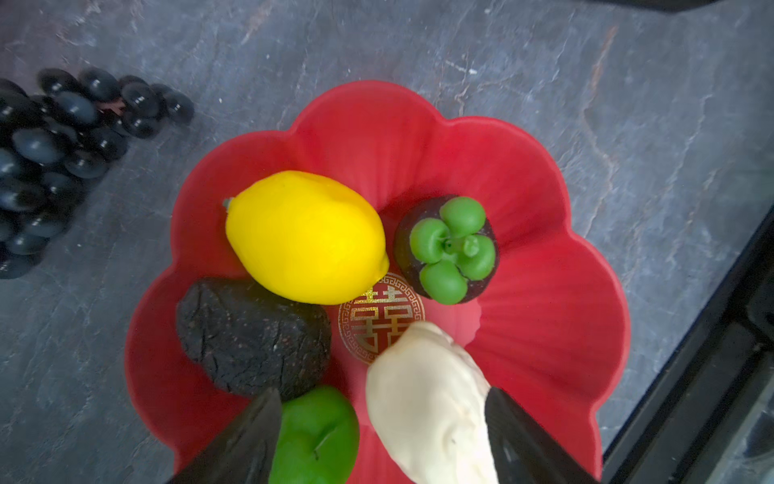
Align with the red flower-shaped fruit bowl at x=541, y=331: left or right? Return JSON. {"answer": "right"}
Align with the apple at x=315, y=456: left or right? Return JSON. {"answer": "left"}
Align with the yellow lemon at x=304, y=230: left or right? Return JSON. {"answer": "left"}
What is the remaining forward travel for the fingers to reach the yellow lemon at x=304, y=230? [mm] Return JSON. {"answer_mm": 53}
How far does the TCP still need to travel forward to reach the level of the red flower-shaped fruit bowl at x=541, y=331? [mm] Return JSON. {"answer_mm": 63}
